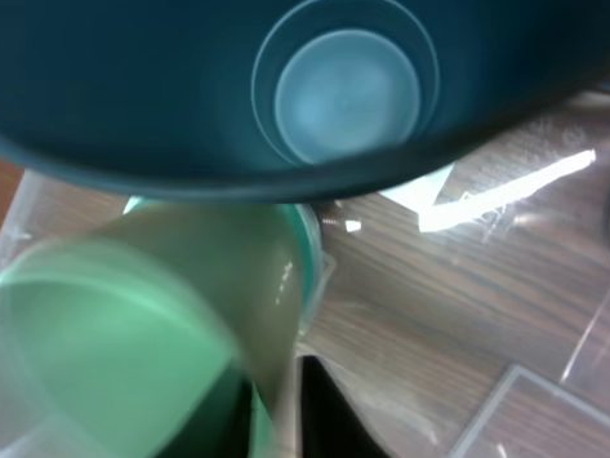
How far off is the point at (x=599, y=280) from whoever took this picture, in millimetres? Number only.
213
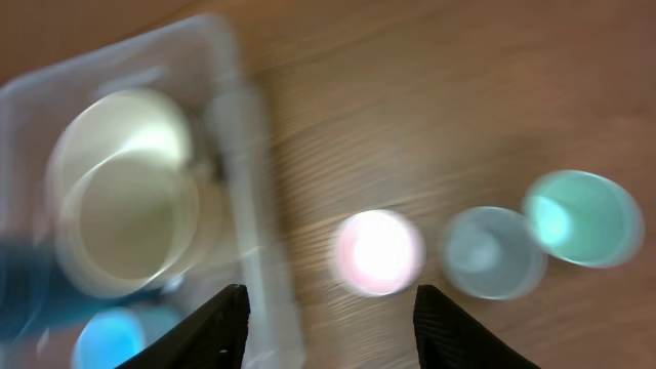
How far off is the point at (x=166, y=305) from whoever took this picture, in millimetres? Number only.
425
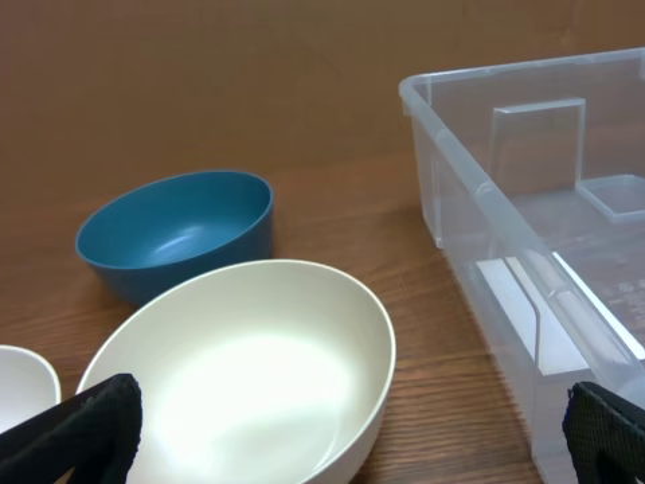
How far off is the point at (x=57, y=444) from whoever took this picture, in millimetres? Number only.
73
